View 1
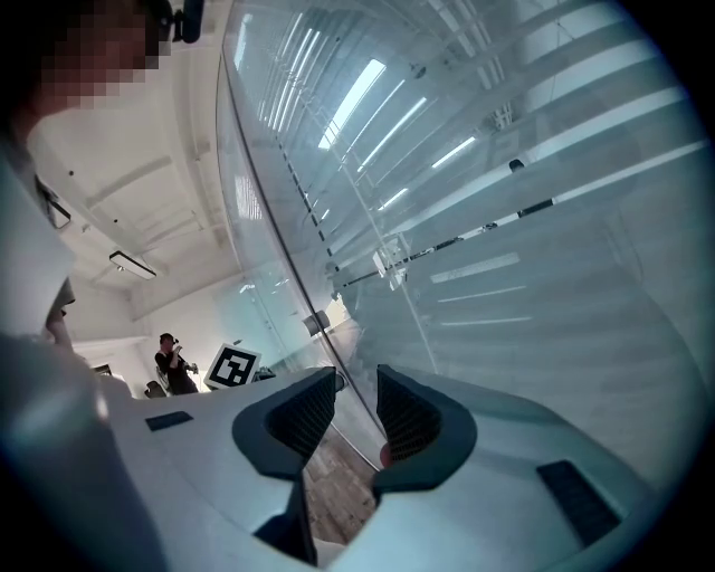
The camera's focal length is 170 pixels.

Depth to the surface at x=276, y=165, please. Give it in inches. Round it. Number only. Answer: 8
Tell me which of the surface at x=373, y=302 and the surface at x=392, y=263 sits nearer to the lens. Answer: surface at x=392, y=263
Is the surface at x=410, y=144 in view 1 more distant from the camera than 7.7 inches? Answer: no
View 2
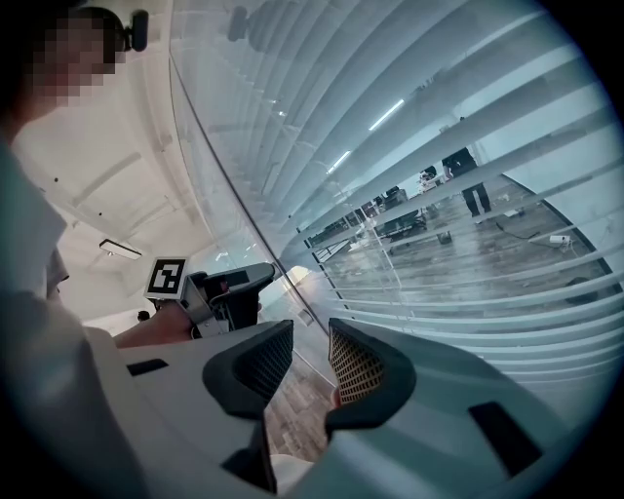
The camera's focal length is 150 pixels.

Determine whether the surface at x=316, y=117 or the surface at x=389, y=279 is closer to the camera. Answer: surface at x=316, y=117
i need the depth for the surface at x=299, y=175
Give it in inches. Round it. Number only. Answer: 6
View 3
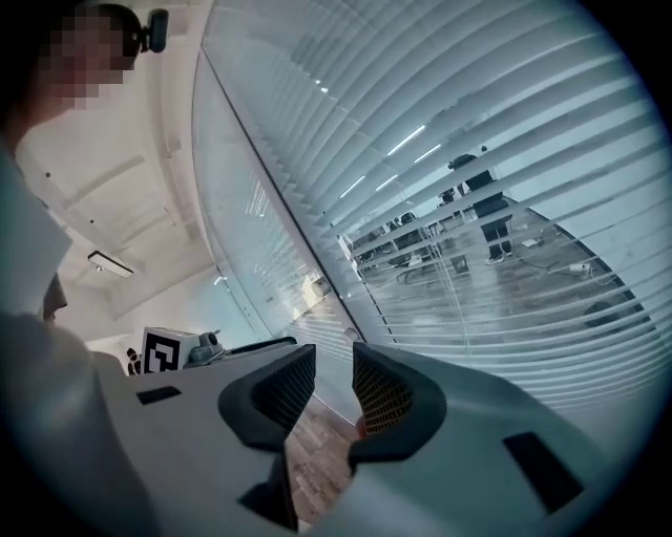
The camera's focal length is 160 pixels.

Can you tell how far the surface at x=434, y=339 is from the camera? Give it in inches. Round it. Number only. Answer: 8
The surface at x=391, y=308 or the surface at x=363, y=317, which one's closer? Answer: surface at x=391, y=308
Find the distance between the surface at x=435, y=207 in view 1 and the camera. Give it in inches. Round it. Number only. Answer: 4
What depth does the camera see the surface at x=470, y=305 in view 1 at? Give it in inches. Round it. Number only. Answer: 4
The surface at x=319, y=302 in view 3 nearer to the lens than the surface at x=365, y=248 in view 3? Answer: no
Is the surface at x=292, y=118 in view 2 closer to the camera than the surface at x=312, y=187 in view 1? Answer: yes
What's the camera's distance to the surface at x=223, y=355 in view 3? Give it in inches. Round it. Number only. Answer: 6
